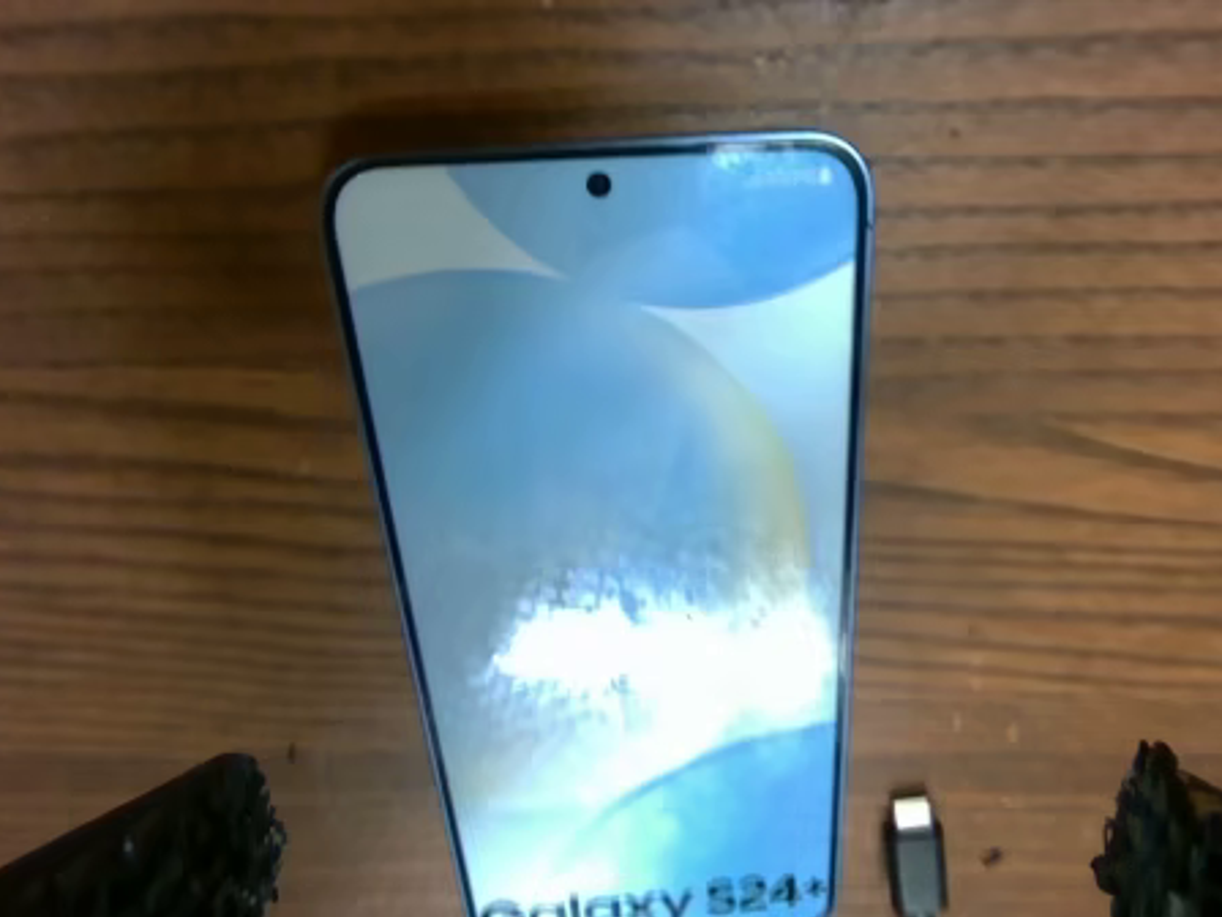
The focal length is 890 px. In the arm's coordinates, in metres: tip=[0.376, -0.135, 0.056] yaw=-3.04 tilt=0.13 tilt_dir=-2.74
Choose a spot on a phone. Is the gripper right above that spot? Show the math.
Phone: at (601, 296)
Going straight down, the gripper lands at: (662, 573)
Offset right in the image ≈ -0.008 m
Offset up in the image ≈ 0.044 m
Image right, in the arm's axes = (cos(yaw), sin(yaw)) = (cos(-3.04), sin(-3.04)) = (-0.995, -0.101)
Image up, in the arm's axes = (-sin(yaw), cos(yaw)) = (0.101, -0.995)
Move = offset right · image right + offset up · image up = -0.008 · (-0.995, -0.101) + 0.044 · (0.101, -0.995) = (0.012, -0.043) m
Target = tip + move = (0.376, -0.135) + (0.012, -0.043) = (0.388, -0.178) m
Distance to move = √(0.012² + (-0.043)²) = 0.045 m
Lined up (within 0.02 m)? 0.045 ≥ 0.02, so no
